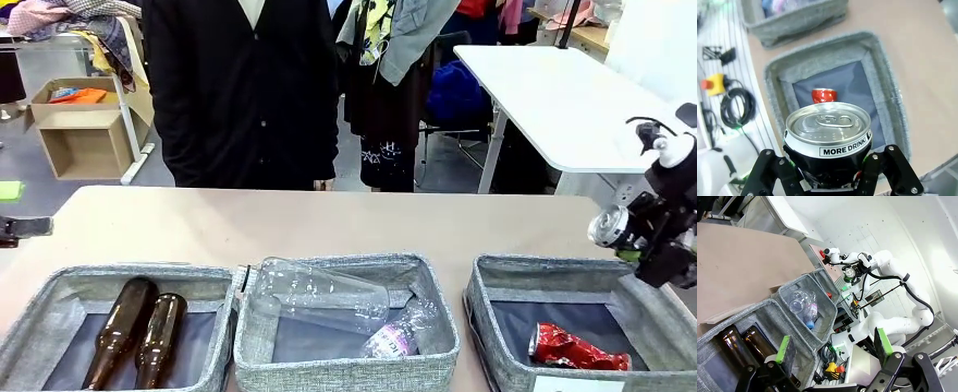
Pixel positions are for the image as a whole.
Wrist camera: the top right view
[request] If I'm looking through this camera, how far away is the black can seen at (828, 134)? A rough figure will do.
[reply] approximately 11 centimetres
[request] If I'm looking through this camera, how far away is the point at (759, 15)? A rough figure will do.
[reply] approximately 31 centimetres
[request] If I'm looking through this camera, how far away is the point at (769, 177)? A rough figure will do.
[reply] approximately 10 centimetres
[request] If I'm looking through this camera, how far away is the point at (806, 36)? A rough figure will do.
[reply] approximately 33 centimetres
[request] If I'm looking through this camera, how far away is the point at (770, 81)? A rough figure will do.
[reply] approximately 26 centimetres
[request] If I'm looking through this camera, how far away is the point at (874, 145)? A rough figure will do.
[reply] approximately 32 centimetres
